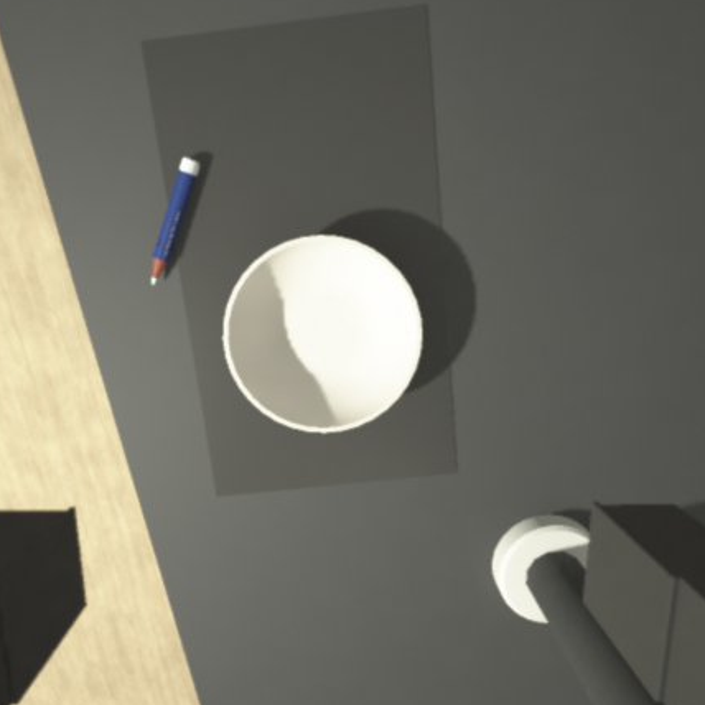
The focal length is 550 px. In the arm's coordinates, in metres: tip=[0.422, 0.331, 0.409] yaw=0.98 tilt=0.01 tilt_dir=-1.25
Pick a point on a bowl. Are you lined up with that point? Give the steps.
Bowl: at (322, 333)
Where the gripper would land: (333, 320)
Error right in the picture ≈ -0.010 m
Error up in the picture ≈ -0.010 m
Picture right, in the arm's axes = (cos(yaw), sin(yaw)) = (cos(0.98), sin(0.98)) = (0.557, 0.830)
Picture up, in the arm's axes = (-sin(yaw), cos(yaw)) = (-0.830, 0.557)
Move = error right * picture right + error up * picture up = -0.010 * (0.557, 0.830) + (-0.010) * (-0.830, 0.557) = (0.003, -0.014) m
Goal = tip + move = (0.422, 0.331) + (0.003, -0.014) = (0.425, 0.317) m
Length of the move = sqrt(0.003^2 + (-0.014)^2) = 0.014 m
Lined up (within 0.02 m)? 0.014 < 0.02, so yes
